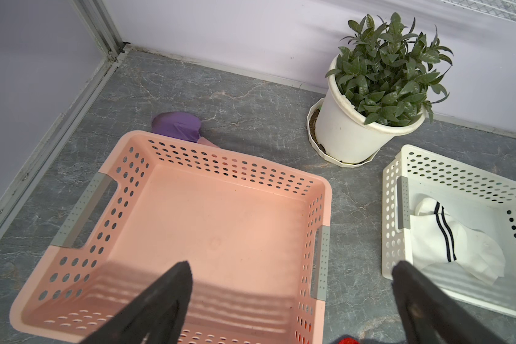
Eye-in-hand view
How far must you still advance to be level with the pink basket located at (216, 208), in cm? 20.4 centimetres more.
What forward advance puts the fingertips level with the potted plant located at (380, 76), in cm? It's 26.5 centimetres.
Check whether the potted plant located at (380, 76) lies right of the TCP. yep
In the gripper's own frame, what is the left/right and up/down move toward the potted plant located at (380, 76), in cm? You'd move 13.9 centimetres right and 4.8 centimetres up.
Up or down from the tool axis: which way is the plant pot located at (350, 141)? Move the gripper down.
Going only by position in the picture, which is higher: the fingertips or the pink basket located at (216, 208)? In the picture, the pink basket located at (216, 208) appears higher than the fingertips.
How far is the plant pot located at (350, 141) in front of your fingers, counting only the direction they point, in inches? About 10.5 inches along the axis.
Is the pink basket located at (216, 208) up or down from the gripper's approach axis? It's down.
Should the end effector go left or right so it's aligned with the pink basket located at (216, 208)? It's left for the pink basket located at (216, 208).
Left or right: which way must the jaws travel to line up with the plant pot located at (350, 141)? Right, judging by the image.
